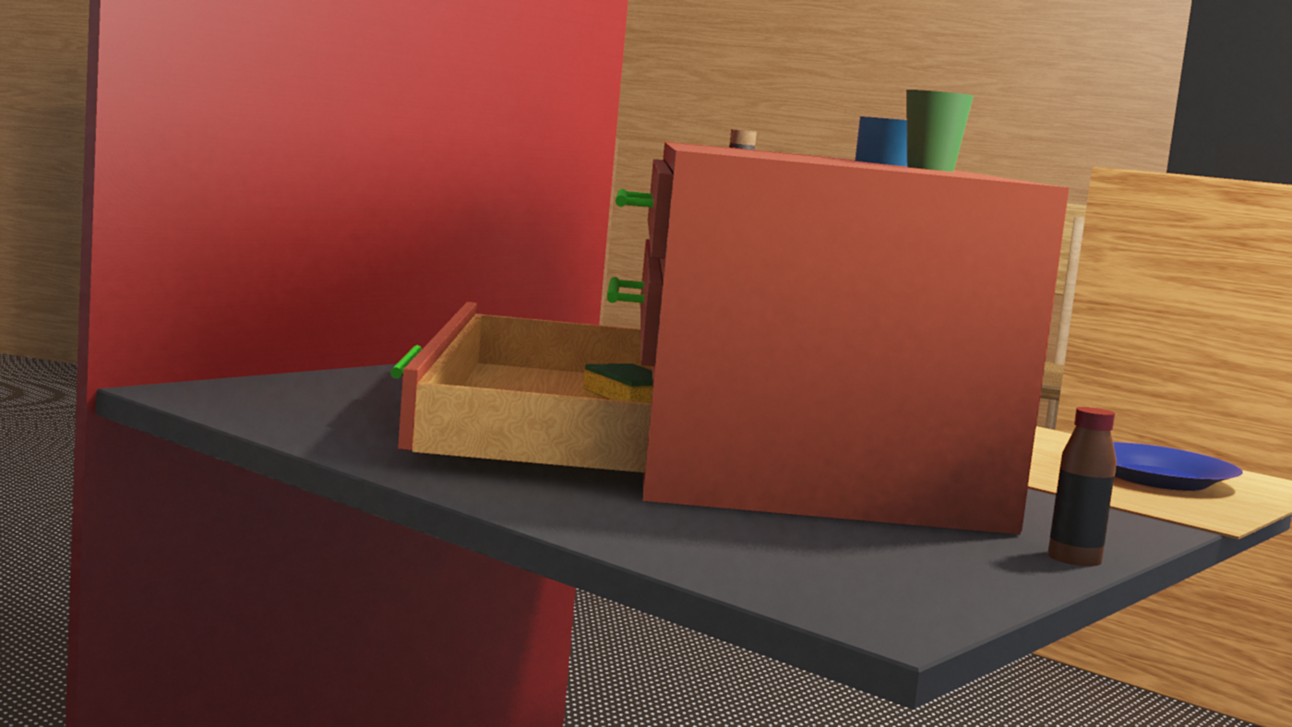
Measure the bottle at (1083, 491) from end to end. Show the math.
Actual size ≈ 12.4 cm
Edges: (1073, 563), (1096, 408)
Apparent size = √((1096 − 1073)² + (563 − 408)²) = 157 px
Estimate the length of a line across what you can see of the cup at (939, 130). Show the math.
Actual size ≈ 5.5 cm
Edges: (906, 128), (963, 133)
Apparent size = √((963 − 906)² + (133 − 128)²) = 57 px
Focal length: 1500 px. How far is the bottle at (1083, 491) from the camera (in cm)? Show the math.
Distance = focal length × actual size / apparent size = 1500 × 12.4 / 157 = 118.5 cm
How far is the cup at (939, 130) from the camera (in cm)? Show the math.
Distance = focal length × actual size / apparent size = 1500 × 5.5 / 57 = 144.7 cm
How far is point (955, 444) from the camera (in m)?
1.24
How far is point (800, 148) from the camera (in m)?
4.24
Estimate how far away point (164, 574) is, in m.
1.60
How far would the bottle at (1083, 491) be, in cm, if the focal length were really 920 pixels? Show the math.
Distance = focal length × actual size / apparent size = 920 × 12.4 / 157 = 72.7 cm
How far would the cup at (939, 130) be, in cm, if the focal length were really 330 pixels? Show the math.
Distance = focal length × actual size / apparent size = 330 × 5.5 / 57 = 31.8 cm
